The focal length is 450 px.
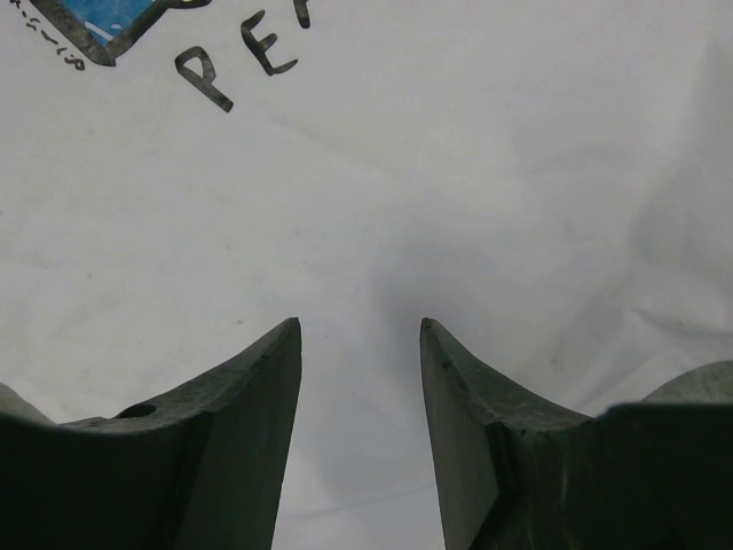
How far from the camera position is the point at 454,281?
0.735 feet

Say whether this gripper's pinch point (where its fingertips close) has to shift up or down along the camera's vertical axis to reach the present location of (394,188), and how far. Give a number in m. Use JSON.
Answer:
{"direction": "up", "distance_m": 0.057}

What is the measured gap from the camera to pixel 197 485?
65 mm

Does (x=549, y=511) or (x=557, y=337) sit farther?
(x=557, y=337)

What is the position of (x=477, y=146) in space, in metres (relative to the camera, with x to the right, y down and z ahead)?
(0.046, -0.058, 0.206)

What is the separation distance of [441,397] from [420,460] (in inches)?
6.75

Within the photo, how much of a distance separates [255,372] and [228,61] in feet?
0.484

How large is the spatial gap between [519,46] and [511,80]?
14 mm

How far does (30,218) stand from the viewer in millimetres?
199

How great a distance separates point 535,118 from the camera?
20.5cm

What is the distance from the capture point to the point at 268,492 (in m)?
0.104

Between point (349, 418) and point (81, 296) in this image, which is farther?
point (349, 418)

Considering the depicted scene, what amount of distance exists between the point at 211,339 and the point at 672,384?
252 mm

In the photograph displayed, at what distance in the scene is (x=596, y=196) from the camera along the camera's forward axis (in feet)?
0.712

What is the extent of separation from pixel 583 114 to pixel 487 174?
0.052 metres

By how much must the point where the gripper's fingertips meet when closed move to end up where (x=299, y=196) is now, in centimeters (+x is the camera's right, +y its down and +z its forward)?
(-2.9, -5.3, 5.7)

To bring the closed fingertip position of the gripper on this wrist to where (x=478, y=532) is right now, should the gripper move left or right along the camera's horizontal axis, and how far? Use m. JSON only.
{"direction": "right", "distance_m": 0.022}

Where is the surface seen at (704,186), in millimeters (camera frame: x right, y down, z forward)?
(163, -43, 220)

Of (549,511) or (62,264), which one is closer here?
(549,511)

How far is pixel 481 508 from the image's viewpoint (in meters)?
0.064

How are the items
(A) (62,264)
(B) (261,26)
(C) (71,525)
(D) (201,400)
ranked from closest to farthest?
(C) (71,525)
(D) (201,400)
(B) (261,26)
(A) (62,264)

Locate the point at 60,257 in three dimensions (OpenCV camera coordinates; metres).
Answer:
(-0.145, -0.007, 0.205)

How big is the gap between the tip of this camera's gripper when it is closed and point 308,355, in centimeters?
8.8

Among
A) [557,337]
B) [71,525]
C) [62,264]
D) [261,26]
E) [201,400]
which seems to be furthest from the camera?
[557,337]

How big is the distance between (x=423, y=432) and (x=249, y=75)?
19.8 cm

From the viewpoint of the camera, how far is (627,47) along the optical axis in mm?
199

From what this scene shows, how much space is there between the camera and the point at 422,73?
19.6 centimetres
